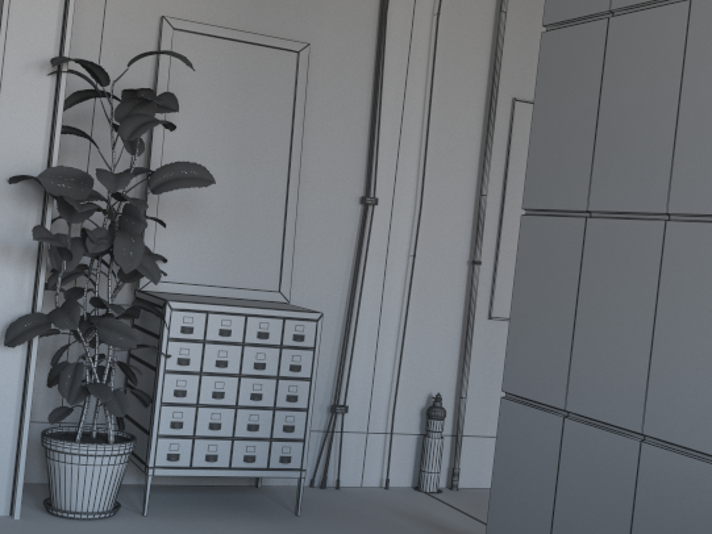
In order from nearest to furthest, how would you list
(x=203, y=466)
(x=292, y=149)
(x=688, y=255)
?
(x=688, y=255), (x=203, y=466), (x=292, y=149)

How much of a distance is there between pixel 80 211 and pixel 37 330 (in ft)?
2.31

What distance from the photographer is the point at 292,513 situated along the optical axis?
5.89m

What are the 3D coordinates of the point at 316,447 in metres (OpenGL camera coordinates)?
(-0.22, -1.02, -6.59)

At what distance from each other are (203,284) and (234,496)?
1120mm

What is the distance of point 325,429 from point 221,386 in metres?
1.13

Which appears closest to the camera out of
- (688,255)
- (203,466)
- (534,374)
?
(688,255)

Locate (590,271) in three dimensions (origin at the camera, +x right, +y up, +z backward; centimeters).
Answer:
(94, -2, -466)

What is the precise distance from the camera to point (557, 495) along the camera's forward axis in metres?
4.73

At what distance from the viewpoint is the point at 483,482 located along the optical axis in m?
7.03

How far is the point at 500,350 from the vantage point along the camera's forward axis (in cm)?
703

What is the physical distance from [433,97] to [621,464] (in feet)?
9.82

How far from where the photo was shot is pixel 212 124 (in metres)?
6.16

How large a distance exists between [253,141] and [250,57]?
1.48 ft

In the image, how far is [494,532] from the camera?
16.9 ft

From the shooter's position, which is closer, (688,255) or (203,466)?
(688,255)

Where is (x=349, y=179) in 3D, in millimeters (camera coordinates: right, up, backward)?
(-36, 492, -6564)

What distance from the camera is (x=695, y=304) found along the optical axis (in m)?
4.06

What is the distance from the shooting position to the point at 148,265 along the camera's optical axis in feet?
17.7

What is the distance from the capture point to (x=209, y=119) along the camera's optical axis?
20.2 ft

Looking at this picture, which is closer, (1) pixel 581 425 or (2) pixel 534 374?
(1) pixel 581 425

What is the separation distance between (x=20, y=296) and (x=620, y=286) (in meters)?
2.64

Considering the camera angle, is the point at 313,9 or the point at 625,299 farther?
the point at 313,9
